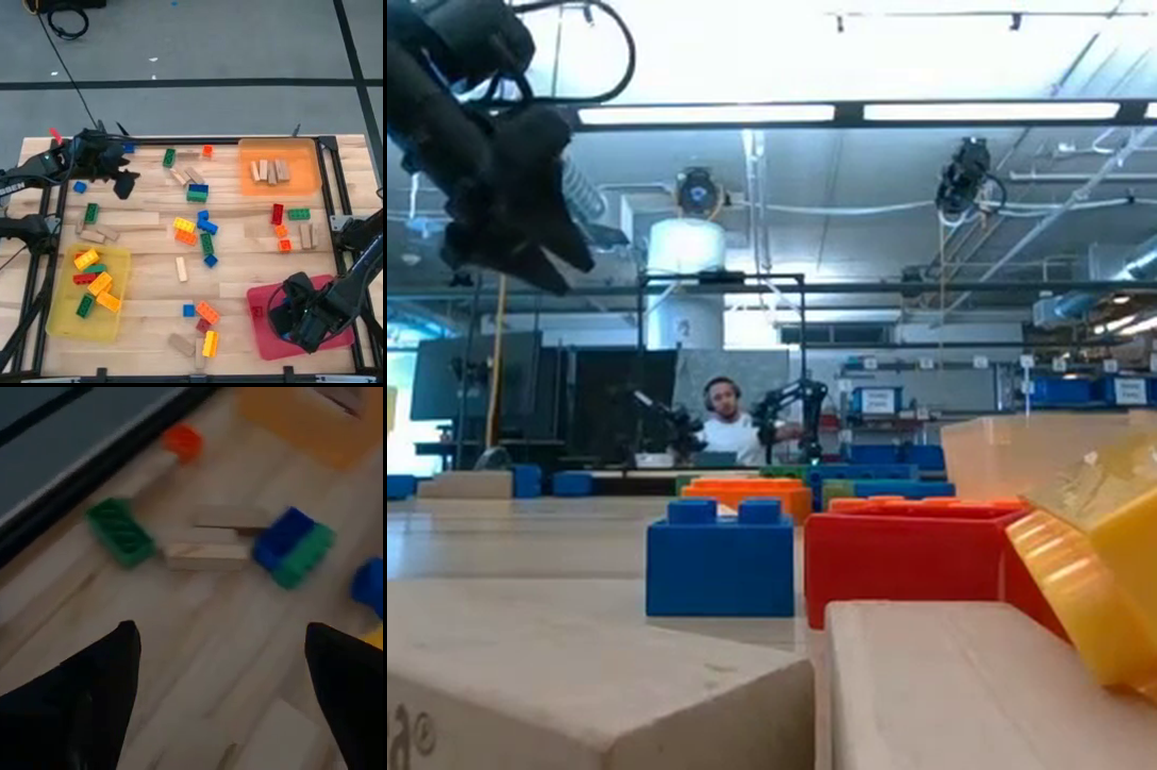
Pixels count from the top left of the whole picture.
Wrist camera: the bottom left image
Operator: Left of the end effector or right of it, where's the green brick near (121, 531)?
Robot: Left
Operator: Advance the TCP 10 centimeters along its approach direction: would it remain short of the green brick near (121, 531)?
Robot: Yes
